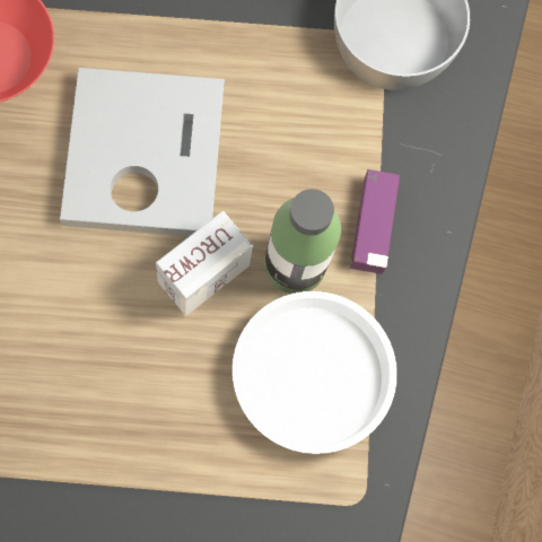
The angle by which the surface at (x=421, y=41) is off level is 0°.
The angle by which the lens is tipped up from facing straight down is 16°.
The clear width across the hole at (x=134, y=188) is 39 millimeters.
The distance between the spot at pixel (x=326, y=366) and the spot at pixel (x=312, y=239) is 136 millimeters.
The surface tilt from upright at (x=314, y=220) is 90°.
